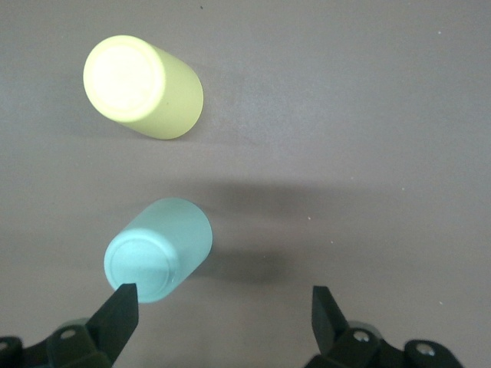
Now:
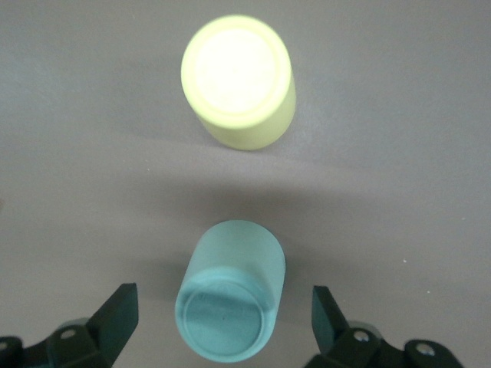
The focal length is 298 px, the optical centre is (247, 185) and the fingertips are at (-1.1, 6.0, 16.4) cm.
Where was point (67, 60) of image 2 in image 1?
[12, 79]
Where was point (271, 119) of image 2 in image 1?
[158, 112]
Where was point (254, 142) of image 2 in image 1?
[164, 132]
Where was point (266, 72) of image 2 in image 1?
[144, 76]
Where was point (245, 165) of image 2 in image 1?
[169, 152]
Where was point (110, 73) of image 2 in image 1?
[50, 86]
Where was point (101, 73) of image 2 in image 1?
[42, 87]
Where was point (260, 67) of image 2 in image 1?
[139, 73]
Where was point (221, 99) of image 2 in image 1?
[114, 100]
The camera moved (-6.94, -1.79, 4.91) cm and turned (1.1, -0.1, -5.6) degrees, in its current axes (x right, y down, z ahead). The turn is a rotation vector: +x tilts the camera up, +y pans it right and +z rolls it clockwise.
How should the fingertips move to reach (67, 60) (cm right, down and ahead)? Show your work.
Same point in image 1: (12, 79)
Lens distortion: small
With the camera's turn undone = (12, 79) rotated by (-1.1, 0.1, 5.6) degrees = (26, 63)
Parallax in x = 26 - 67 = -41 px
Pixels from centre = 26 - 247 = -221 px
Depth = (focal length * move right - pixels from centre * move ahead) / parallax = (298 * (-6.94) - (-221) * 4.91) / (-41) = (-2068.12 - (-1085.11)) / (-41) = -983.01 / (-41) = 24.0 cm
Right of the camera: about -14.8 cm
Down from the camera: about -10.1 cm
Offset = (right, down, depth) - fingertips = (-14.8, -10.1, 24.0) - (-1.1, 6.0, 16.4) = (-13.7, -16.1, 7.6) cm
Between the fingers? no
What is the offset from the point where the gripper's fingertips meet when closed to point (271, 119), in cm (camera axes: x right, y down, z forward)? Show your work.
Same point in image 1: (158, 112)
Lens distortion: small
With the camera's turn undone = (158, 112) rotated by (-1.1, 0.1, 5.6) degrees = (166, 110)
Parallax in x = 166 - 271 = -105 px
Pixels from centre = 166 - 247 = -81 px
Depth = (focal length * move right - pixels from centre * move ahead) / parallax = (298 * (-6.94) - (-81) * 4.91) / (-105) = (-2068.12 - (-397.71)) / (-105) = -1670.41 / (-105) = 15.9 cm
Right of the camera = (x - centre x) * depth / focal length = (271 - 247) * 15.9 / 298 = 1.3 cm
Down from the camera = (y - centre y) * depth / focal length = (119 - 185) * 15.9 / 298 = -3.5 cm
Offset = (right, down, depth) - fingertips = (1.3, -3.5, 15.9) - (-1.1, 6.0, 16.4) = (2.4, -9.5, -0.5) cm
Between the fingers? no
